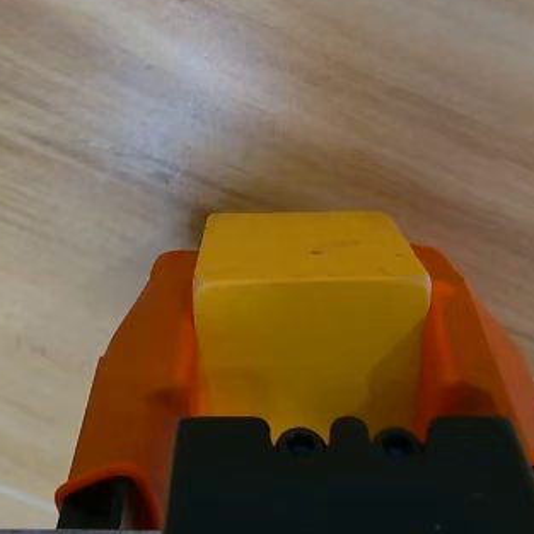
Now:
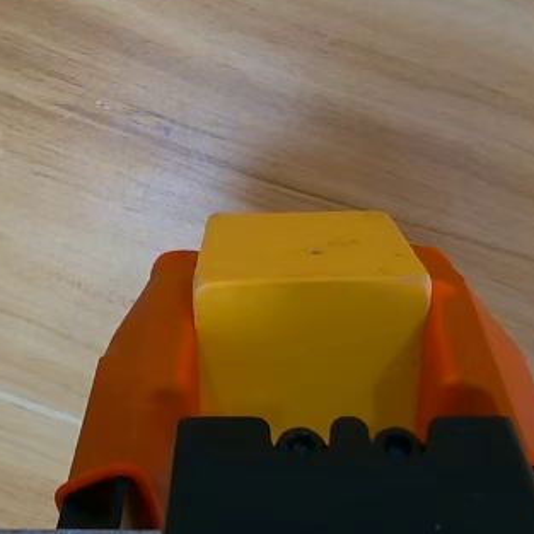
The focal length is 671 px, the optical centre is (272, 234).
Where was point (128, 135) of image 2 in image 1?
[117, 181]
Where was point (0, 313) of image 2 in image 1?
out of view
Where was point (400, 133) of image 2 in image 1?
[456, 207]
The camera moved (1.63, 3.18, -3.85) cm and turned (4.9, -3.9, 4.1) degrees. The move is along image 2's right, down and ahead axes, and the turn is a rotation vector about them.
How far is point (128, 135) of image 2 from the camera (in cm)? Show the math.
In image 1: (117, 181)
Lens distortion: small
With the camera's turn undone = (117, 181) rotated by (-4.9, 3.9, -4.1) degrees = (163, 248)
Disparity in y = 248 - 135 = 113 px
Pixels from centre = 248 - 234 = 14 px
Depth = (focal length * move down - pixels from centre * move ahead) / disparity = (671 * 3.18 - 14 * (-3.85)) / 113 = (2133.78 - (-53.9)) / 113 = 2187.68 / 113 = 19.4 cm
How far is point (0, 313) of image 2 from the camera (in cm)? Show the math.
In image 1: out of view, so can't triangulate
Depth ~ 21.0 cm
